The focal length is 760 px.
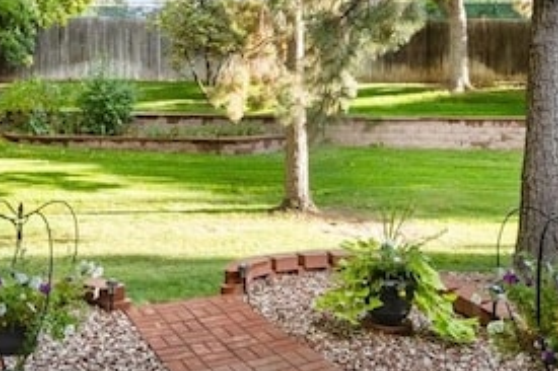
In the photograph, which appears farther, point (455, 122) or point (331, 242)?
point (455, 122)

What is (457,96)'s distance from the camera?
994cm

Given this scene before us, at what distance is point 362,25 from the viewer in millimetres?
4928

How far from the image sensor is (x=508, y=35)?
10.5 m

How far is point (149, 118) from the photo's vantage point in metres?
8.56

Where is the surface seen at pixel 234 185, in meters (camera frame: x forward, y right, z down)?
(7.44, -0.43, -0.01)

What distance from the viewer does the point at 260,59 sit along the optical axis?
20.1 ft

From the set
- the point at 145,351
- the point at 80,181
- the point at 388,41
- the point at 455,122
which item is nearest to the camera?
the point at 145,351

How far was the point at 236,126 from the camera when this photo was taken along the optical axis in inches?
341

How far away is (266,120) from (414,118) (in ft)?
5.83

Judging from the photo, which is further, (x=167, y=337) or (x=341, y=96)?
(x=341, y=96)

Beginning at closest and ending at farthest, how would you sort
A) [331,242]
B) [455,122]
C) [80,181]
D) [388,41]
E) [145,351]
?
[145,351]
[388,41]
[331,242]
[80,181]
[455,122]

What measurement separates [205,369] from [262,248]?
2.33 metres

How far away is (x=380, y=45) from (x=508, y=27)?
6133 mm

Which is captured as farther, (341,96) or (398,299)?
(341,96)

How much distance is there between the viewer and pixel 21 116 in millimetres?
8423

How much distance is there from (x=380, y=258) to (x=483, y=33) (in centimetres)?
730

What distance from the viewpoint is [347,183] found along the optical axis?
25.4 feet

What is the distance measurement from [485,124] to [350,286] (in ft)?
17.7

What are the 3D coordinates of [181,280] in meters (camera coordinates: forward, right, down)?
(5.20, -0.65, 0.63)

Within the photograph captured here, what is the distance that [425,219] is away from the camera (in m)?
6.64

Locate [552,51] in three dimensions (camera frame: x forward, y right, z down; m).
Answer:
(4.18, 1.52, -0.75)

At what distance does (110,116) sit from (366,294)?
501 cm
